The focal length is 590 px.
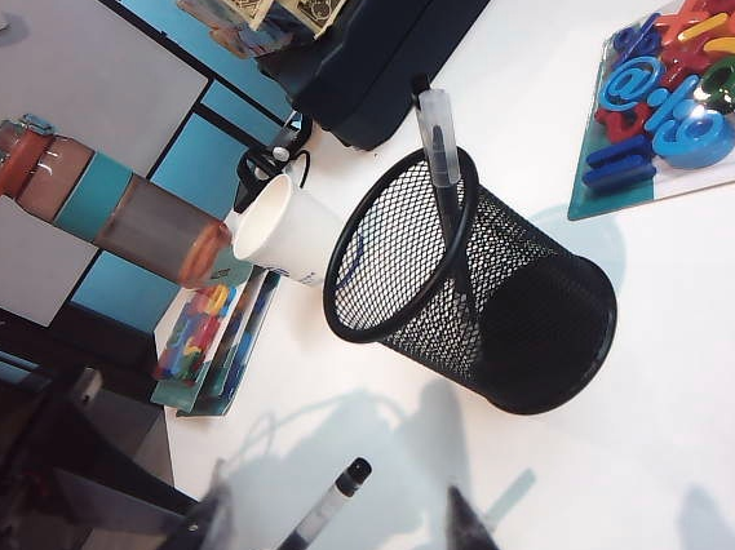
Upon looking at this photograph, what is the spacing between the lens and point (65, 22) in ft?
7.09

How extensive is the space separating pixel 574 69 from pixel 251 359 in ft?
1.19

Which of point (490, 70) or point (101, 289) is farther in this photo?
point (101, 289)

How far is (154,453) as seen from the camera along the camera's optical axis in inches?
113.56

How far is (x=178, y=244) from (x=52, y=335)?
6.651 feet

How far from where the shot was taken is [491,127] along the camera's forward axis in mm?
409

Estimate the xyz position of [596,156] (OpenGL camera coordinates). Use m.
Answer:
(0.115, 0.060, -0.292)

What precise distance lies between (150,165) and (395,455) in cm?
232.9

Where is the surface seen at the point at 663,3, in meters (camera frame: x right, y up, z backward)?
(0.168, 0.154, -0.326)

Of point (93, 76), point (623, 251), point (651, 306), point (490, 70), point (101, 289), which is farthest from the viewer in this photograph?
point (101, 289)

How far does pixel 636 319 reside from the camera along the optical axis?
245 mm

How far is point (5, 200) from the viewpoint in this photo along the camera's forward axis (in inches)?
87.00

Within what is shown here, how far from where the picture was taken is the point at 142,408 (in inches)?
126.07

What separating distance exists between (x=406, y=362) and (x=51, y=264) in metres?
2.33

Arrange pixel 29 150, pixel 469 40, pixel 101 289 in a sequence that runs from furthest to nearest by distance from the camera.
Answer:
1. pixel 101 289
2. pixel 29 150
3. pixel 469 40

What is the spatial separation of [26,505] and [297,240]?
225 millimetres

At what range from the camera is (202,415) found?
0.57m

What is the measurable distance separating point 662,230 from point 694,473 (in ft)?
0.35

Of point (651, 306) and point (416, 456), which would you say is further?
point (416, 456)

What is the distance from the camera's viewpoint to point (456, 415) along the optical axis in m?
0.30

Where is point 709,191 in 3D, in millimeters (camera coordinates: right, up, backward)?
(146, 36, -246)

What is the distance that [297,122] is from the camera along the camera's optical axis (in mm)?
762

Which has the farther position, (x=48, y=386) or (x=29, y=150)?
(x=29, y=150)
